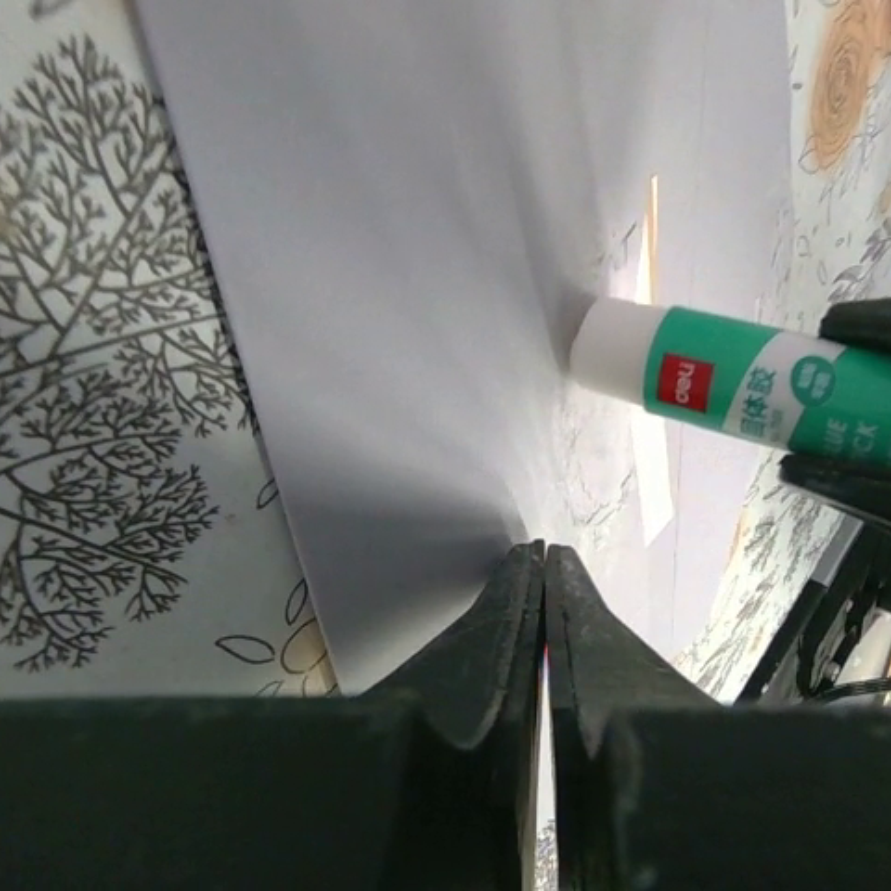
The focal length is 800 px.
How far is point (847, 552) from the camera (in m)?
0.418
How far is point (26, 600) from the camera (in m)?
0.083
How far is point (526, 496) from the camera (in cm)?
15.3
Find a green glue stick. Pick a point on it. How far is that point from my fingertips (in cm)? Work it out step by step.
Where the fingertips would meet: pixel (547, 554), depth: about 14.9 cm
Green glue stick: pixel (802, 394), depth: about 12.1 cm
Forward = object depth - fingertip depth = 12.1 - 14.9 = -2.8 cm
Right of the fingertips: about 3.9 cm
Down from the fingertips: about -2.8 cm
Total distance = sqrt(forward^2 + right^2 + down^2) = sqrt((-2.8)^2 + 3.9^2 + (-2.8)^2) = 5.6 cm
